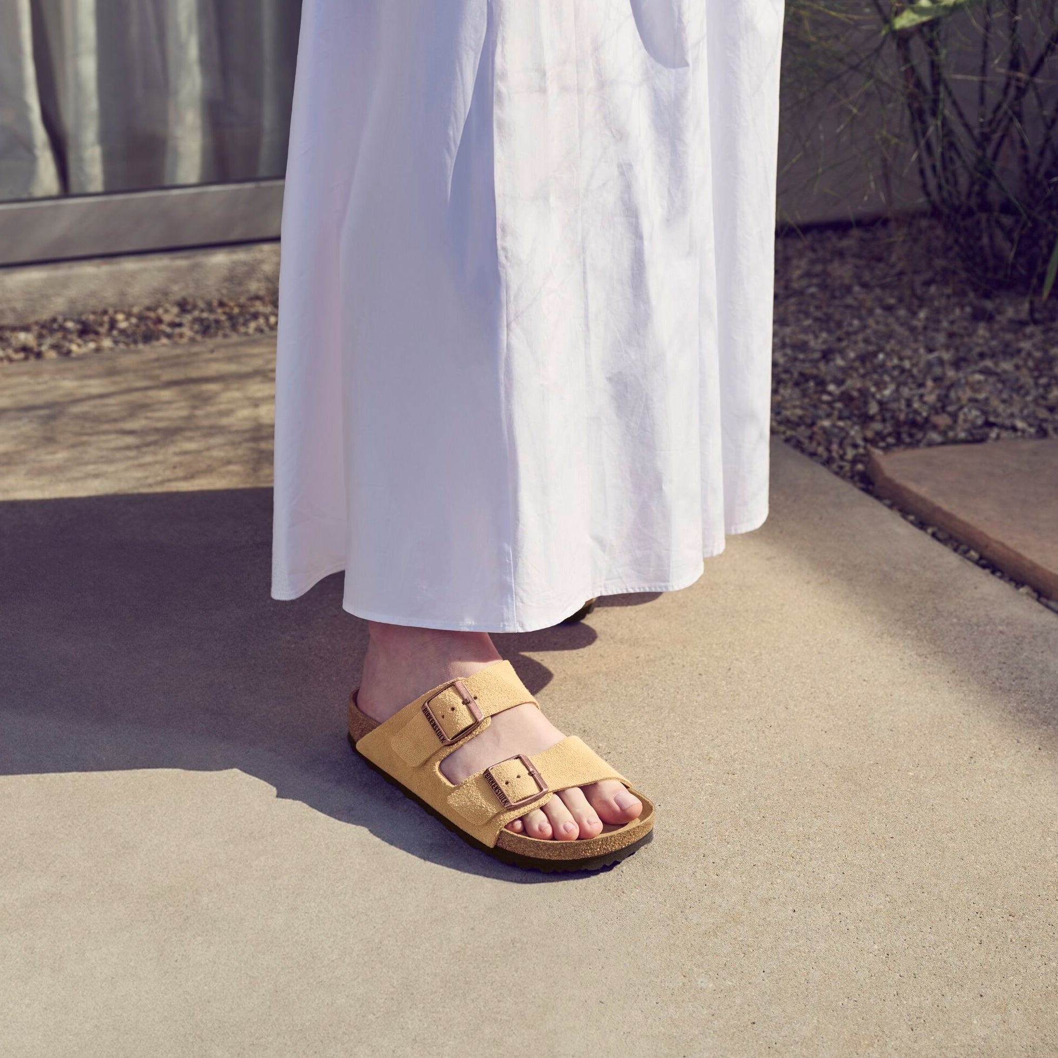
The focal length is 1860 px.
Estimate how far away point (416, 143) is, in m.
1.21
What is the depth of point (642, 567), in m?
1.34
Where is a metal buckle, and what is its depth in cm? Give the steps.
Pixel: (466, 702)
Edges: (437, 736), (469, 691)
Size in pixels = √((469 - 437)² + (736 - 691)²) = 55 px
Actual size ≈ 3.8 cm
Distance = focal length × actual size / size in pixels = 1860 × 3.8 / 55 = 128.5 cm
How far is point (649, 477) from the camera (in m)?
1.32
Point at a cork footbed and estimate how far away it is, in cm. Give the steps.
Pixel: (525, 845)
Edges: (349, 743), (624, 857)
Size in pixels = √((624 - 349)² + (857 - 743)²) = 298 px
Actual size ≈ 19.9 cm
Distance = focal length × actual size / size in pixels = 1860 × 19.9 / 298 = 124.2 cm
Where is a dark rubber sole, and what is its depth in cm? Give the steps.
Pixel: (507, 853)
Edges: (350, 745), (611, 866)
Size in pixels = √((611 - 350)² + (866 - 745)²) = 288 px
Actual size ≈ 19.1 cm
Distance = focal length × actual size / size in pixels = 1860 × 19.1 / 288 = 123.4 cm
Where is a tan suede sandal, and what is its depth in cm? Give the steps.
Pixel: (495, 784)
Edges: (349, 697), (635, 849)
Size in pixels = √((635 - 349)² + (849 - 697)²) = 324 px
Actual size ≈ 22.3 cm
Distance = focal length × actual size / size in pixels = 1860 × 22.3 / 324 = 128.0 cm
